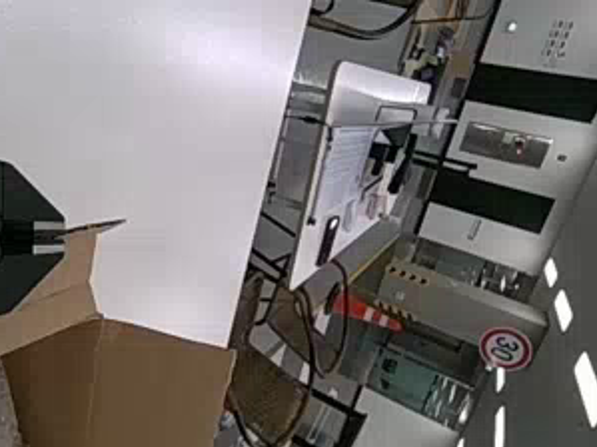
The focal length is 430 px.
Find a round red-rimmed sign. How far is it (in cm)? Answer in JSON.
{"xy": [506, 350], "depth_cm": 428.6}
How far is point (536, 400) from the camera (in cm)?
582.3
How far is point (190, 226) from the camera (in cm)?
46.2
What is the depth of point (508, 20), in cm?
822.1
